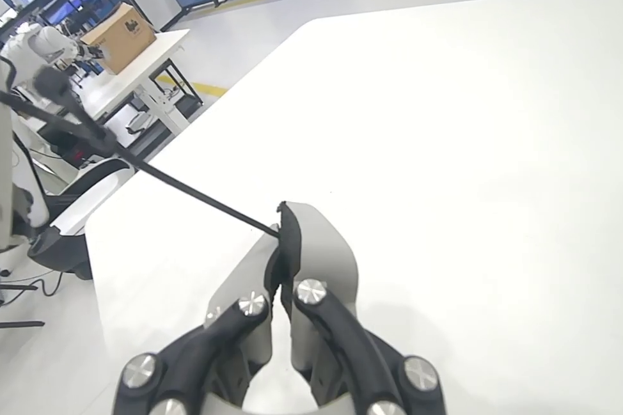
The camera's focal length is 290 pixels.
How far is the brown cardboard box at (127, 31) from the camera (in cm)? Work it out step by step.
True size ≈ 28.4 cm
Edge pixels: (104, 51), (143, 19)
Size in pixels = √((143 − 104)² + (51 − 19)²) = 50 px
Depth = focal length × true size / size in pixels = 290 × 28.4 / 50 = 164.7 cm
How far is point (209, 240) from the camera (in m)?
0.33
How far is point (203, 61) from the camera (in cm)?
294.2
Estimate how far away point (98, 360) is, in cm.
129.8
